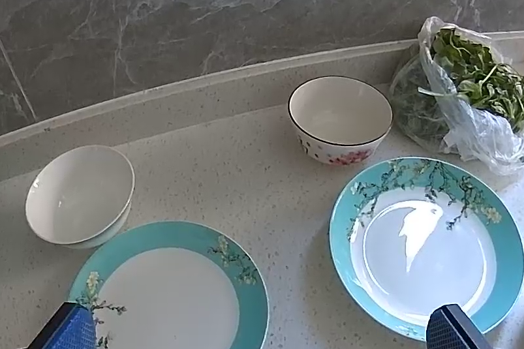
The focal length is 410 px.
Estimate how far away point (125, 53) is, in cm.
39.4
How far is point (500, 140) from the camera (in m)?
0.401
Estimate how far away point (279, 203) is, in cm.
41.5
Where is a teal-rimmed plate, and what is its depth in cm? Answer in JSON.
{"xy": [176, 300], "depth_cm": 35.4}
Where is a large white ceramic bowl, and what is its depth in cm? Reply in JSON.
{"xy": [343, 117], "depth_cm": 45.2}
